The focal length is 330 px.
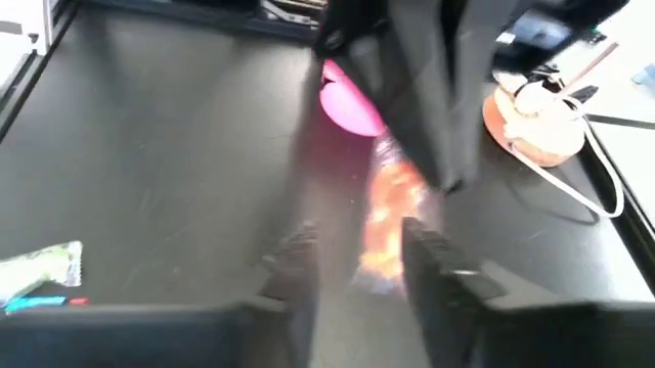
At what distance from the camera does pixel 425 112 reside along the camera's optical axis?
0.365 feet

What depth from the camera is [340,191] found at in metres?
0.35

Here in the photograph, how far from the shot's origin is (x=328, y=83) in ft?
1.25

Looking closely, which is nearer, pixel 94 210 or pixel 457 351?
pixel 457 351

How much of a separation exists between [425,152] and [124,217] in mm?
274

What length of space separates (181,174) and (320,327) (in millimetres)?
192

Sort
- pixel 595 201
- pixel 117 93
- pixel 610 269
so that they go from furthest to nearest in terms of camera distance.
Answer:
pixel 595 201
pixel 610 269
pixel 117 93

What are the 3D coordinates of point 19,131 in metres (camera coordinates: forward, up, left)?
(0.305, 0.047, 0.283)

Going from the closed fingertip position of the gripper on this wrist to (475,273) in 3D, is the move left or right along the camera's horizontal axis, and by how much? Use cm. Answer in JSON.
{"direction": "right", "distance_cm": 2.1}

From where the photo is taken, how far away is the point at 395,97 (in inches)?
4.80

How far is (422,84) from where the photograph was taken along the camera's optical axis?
11.1cm

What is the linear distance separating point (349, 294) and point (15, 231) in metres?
0.28

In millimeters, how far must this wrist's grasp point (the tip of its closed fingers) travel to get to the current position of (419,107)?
49

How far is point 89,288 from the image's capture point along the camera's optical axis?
0.25m

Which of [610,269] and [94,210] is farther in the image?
[610,269]

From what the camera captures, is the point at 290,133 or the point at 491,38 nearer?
the point at 491,38

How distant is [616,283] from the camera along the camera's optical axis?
0.38 m

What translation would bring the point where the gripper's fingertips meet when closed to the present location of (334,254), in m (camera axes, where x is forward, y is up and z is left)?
(0.206, -0.050, 0.003)

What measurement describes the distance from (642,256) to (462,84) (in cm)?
48.0

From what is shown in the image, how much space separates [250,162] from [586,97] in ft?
1.78

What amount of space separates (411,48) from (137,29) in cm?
42.5

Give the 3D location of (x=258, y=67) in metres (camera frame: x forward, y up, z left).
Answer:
(0.426, 0.147, 0.086)

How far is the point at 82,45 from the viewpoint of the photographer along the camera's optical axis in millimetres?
377

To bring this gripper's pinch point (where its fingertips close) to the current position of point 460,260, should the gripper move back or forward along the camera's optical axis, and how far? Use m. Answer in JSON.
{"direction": "back", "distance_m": 0.034}

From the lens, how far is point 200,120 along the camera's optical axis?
36.0cm

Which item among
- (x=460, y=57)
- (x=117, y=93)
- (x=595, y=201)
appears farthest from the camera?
(x=595, y=201)

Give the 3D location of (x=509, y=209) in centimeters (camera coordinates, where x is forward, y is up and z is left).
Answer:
(39.9, -3.3, -22.2)
